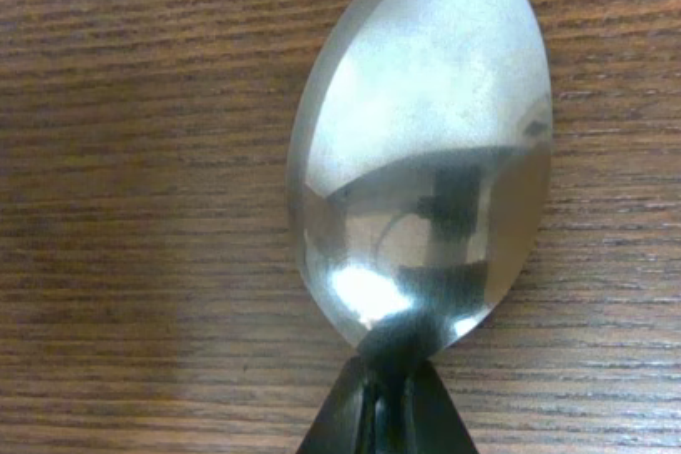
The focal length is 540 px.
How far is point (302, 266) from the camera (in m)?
0.09
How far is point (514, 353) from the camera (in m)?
0.10
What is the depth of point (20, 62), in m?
0.10
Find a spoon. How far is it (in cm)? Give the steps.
Pixel: (418, 161)
Endpoints: (289, 212), (537, 222)
Span in the image = sqrt((537 - 289)^2 + (222 - 212)^2) = 248 px
True span: about 4.1 cm
Depth = focal length * true span / span in the image = 540 * 4.1 / 248 = 8.9 cm
